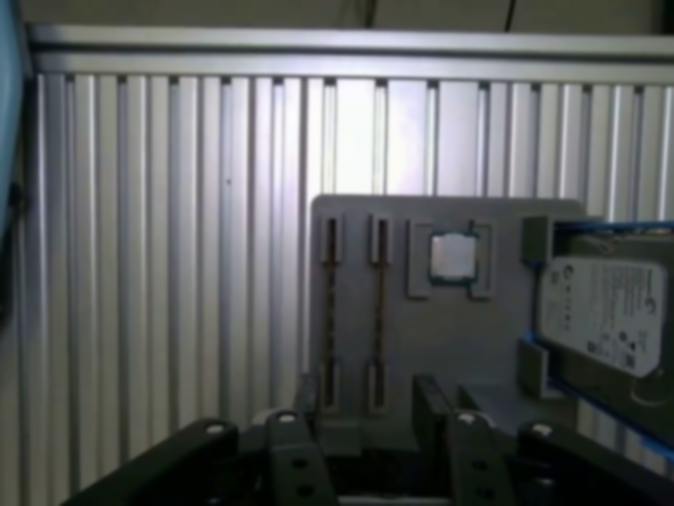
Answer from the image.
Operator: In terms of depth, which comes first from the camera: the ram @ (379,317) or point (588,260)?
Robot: point (588,260)
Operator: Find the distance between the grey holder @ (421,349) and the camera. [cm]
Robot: 31.7
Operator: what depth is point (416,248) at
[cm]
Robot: 30.4
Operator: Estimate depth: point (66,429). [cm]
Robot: 32.6
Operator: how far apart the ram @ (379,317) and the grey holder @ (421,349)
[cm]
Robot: 4.1
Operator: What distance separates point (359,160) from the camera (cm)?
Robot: 31.6
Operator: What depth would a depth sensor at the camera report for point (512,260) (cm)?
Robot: 31.3
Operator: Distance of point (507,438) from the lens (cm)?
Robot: 11.2
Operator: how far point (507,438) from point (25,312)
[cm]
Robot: 35.7
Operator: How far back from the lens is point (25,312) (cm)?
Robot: 32.1
